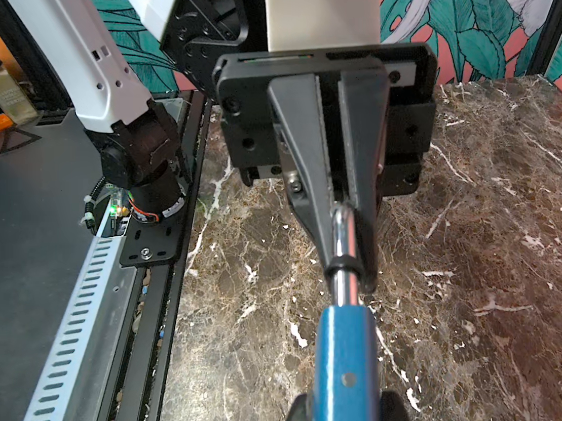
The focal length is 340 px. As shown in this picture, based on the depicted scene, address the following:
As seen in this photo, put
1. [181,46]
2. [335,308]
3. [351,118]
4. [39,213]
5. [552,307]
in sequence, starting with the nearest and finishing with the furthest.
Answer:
[335,308], [351,118], [181,46], [552,307], [39,213]

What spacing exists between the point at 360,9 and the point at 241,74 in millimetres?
56

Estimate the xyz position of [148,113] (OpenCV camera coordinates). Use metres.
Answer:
(-0.148, -0.105, 0.434)

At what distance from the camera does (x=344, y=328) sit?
0.077 meters

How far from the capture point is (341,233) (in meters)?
0.103

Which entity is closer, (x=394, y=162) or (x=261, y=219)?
(x=394, y=162)

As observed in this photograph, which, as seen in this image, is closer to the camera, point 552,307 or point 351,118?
point 351,118

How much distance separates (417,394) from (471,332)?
0.301 ft

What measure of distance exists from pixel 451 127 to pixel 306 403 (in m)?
0.616

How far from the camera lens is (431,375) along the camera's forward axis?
331 millimetres

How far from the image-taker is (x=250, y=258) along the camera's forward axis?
46.4 cm

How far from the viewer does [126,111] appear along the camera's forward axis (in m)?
0.410

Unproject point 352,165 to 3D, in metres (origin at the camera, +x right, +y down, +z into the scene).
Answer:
(0.027, -0.015, 0.123)

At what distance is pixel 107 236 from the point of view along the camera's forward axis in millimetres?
523

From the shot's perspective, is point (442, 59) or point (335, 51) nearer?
point (335, 51)

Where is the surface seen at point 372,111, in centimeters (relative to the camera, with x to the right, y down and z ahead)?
(3.7, -3.7, 13.2)

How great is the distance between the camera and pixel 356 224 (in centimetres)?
11.2

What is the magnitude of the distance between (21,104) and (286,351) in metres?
0.680

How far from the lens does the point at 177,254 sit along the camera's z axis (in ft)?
1.585

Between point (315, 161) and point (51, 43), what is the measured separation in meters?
0.356

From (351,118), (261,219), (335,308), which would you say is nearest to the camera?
(335,308)

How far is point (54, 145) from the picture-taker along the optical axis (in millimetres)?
683

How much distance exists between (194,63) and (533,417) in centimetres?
41.7
